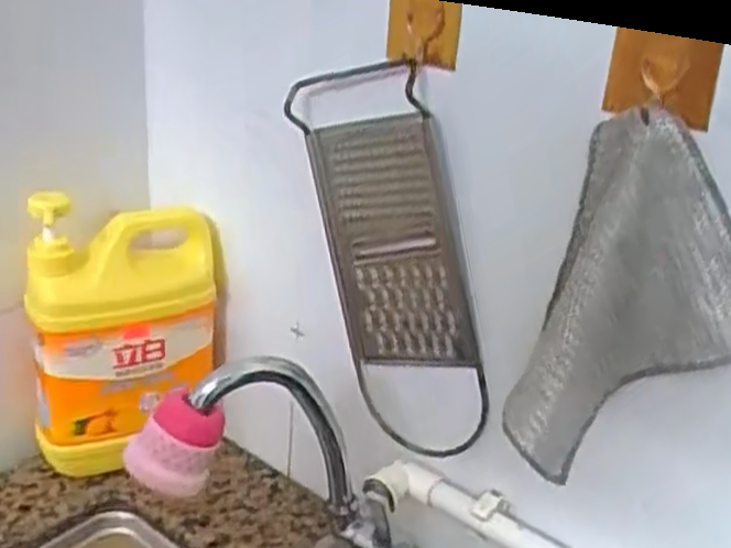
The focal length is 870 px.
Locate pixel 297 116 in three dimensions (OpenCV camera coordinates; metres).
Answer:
(-0.046, -0.108, 0.595)

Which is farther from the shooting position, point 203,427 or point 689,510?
point 689,510

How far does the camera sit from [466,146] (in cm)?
58.5

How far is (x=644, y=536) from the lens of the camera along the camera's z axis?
59.9 centimetres

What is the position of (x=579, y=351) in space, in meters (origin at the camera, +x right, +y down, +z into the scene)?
(0.122, 0.044, 0.494)

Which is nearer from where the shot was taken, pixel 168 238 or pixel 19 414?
pixel 168 238

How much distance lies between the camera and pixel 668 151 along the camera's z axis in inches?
18.49

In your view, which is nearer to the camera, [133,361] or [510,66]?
[510,66]

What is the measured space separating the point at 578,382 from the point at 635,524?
0.527 feet

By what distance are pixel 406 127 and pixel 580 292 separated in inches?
6.61

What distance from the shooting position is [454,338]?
59.9cm

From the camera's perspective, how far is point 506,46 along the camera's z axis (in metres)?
0.545

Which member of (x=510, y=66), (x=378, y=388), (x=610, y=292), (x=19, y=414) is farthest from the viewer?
(x=19, y=414)

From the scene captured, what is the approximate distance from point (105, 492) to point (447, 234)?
1.238ft

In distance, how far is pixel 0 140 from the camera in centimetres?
67.7

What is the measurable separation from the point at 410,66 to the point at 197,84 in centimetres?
15.6

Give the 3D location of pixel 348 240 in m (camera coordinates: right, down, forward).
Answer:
(-0.013, -0.025, 0.644)

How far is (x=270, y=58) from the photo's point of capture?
604mm

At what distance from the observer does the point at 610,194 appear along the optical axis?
1.583 feet

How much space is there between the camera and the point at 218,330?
710 millimetres

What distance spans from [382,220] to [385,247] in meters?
0.020

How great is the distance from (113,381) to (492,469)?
30.0 centimetres

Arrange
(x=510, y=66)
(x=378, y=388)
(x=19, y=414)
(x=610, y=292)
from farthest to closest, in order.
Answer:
1. (x=19, y=414)
2. (x=378, y=388)
3. (x=510, y=66)
4. (x=610, y=292)
